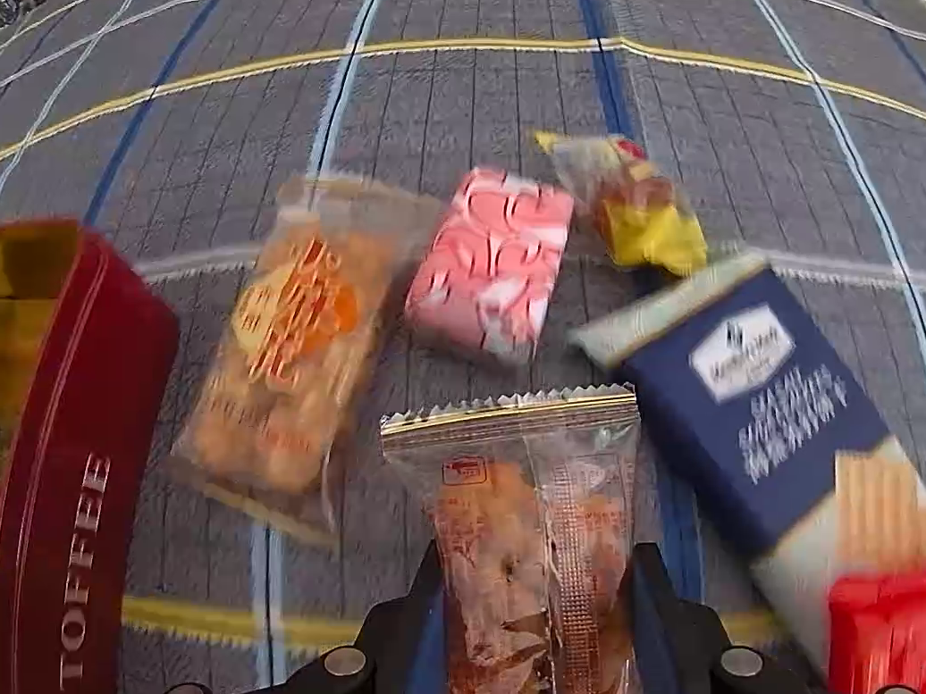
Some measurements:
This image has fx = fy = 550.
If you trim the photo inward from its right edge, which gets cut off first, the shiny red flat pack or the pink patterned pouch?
the shiny red flat pack
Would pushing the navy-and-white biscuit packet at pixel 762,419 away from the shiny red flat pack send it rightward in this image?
no
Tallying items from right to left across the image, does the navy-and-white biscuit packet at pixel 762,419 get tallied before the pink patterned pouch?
yes
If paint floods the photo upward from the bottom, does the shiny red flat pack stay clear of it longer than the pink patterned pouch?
no
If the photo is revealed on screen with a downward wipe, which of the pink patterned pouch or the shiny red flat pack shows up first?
the pink patterned pouch
